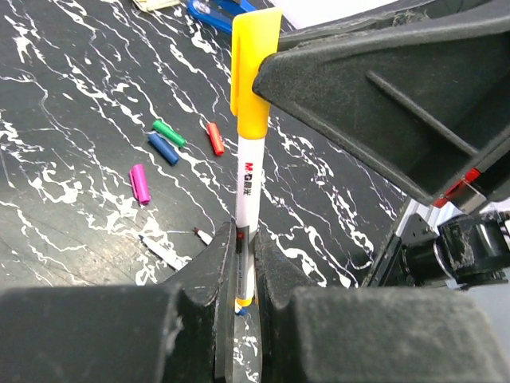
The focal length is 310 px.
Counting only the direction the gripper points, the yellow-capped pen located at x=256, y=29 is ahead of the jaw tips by 13 mm.
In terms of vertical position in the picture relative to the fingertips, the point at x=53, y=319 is further down.
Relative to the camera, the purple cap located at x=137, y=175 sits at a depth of 328 mm.
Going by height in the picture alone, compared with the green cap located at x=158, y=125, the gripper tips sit lower.
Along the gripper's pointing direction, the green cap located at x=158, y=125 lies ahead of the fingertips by 214 mm.
